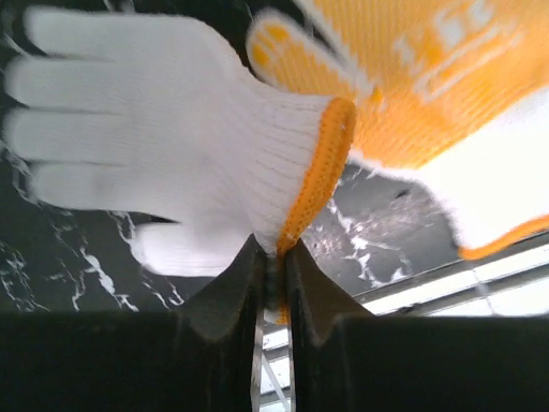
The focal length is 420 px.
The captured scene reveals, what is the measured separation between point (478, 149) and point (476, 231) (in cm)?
4.2

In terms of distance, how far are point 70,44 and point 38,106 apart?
0.044m

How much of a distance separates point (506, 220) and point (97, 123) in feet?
0.732

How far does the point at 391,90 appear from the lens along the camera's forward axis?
0.201m

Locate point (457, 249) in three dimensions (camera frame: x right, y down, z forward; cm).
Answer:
(10.0, 2.4, 22.8)

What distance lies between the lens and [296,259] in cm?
11.7

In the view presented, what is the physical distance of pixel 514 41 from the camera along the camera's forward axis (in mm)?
187

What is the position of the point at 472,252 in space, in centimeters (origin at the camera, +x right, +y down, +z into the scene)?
(10.3, 2.4, 21.7)

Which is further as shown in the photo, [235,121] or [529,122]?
[529,122]

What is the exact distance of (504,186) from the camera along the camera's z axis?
0.201 m

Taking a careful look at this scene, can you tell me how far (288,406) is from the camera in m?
0.278

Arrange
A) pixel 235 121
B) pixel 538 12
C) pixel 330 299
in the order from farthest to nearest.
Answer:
pixel 538 12, pixel 235 121, pixel 330 299

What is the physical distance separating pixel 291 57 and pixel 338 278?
0.126m

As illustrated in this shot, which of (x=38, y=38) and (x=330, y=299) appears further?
(x=38, y=38)

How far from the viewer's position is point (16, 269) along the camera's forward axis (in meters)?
0.286

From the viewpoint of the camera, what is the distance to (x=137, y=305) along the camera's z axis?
0.907 ft

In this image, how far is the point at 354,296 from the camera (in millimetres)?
247

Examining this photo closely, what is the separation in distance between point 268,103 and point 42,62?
161mm

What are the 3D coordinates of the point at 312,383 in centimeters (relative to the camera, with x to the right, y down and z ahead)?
(0.5, 2.2, 5.3)

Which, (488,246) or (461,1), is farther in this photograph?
(488,246)

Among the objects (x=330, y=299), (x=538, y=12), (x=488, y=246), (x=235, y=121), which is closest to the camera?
(x=330, y=299)

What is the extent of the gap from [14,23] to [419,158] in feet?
0.772

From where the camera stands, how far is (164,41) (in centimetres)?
20.6
